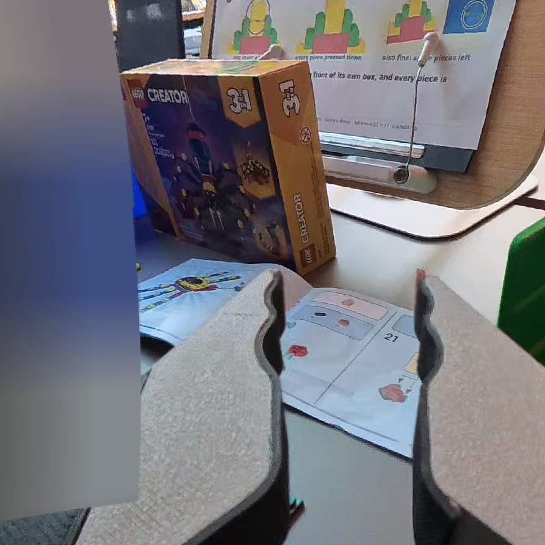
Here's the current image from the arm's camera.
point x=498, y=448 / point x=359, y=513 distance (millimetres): 141
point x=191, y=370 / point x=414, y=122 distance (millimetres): 271
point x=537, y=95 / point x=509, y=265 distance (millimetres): 173
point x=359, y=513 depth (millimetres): 192
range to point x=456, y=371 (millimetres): 89
